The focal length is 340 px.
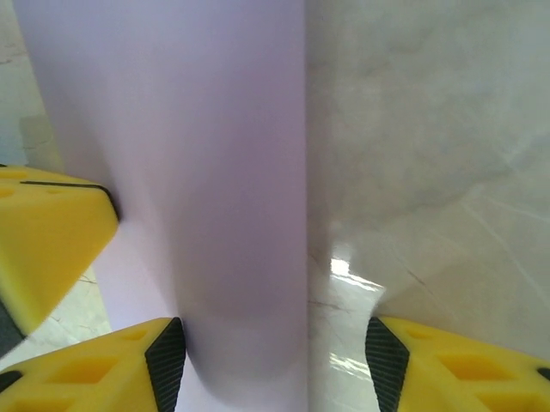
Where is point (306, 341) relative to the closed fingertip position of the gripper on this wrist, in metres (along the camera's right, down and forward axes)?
(0.009, 0.005, 0.008)

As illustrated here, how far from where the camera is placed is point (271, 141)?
8.2 centimetres

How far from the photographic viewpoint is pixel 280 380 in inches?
4.41

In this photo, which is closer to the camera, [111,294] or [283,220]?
[283,220]

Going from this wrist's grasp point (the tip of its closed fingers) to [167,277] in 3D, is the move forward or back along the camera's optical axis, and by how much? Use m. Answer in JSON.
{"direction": "forward", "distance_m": 0.021}

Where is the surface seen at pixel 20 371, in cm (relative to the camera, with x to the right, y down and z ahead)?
(-4.8, 3.2, 6.5)

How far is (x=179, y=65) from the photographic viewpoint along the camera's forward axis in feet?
0.272

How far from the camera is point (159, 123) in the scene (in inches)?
3.59

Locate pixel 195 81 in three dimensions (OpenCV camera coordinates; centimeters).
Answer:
(-1.9, -3.1, 8.3)

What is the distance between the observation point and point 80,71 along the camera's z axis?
9.4 centimetres

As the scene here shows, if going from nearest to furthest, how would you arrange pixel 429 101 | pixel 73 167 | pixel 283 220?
pixel 429 101 → pixel 283 220 → pixel 73 167

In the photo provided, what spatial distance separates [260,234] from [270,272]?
12mm

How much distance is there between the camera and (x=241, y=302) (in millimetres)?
105

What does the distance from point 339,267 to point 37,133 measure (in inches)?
4.14

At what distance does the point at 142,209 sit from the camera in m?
0.106

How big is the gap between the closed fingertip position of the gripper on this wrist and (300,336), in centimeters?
1.2

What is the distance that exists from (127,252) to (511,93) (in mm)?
114

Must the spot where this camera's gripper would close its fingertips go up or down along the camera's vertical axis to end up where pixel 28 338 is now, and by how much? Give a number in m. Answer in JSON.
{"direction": "down", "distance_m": 0.031}

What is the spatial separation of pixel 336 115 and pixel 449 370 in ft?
0.181

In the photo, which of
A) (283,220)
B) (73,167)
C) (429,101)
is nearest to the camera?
(429,101)

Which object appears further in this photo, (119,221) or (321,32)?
(119,221)

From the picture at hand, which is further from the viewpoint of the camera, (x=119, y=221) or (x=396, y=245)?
(x=119, y=221)

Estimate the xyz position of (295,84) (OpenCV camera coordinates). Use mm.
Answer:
(5, -27, 74)

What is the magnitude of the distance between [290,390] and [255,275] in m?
0.045

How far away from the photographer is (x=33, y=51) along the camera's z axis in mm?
98

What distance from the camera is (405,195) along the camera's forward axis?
0.075 metres
